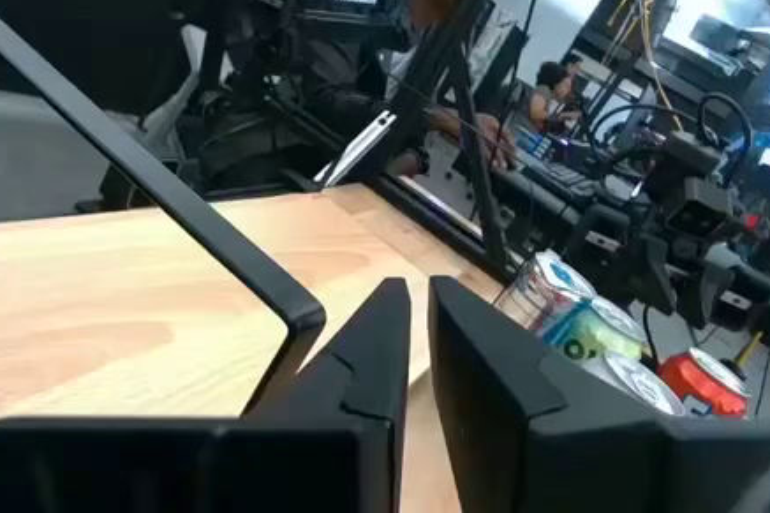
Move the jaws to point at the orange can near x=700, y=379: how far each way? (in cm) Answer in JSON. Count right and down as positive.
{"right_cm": 24.8, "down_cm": 23.2}

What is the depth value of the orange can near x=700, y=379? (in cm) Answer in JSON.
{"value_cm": 44.5}

